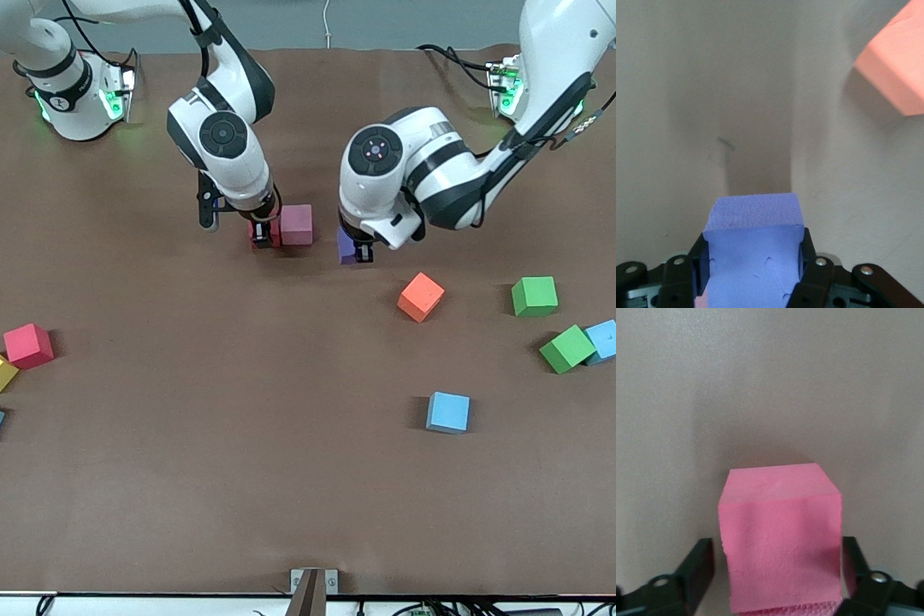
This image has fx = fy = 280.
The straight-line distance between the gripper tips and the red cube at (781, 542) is 3.9 centimetres.
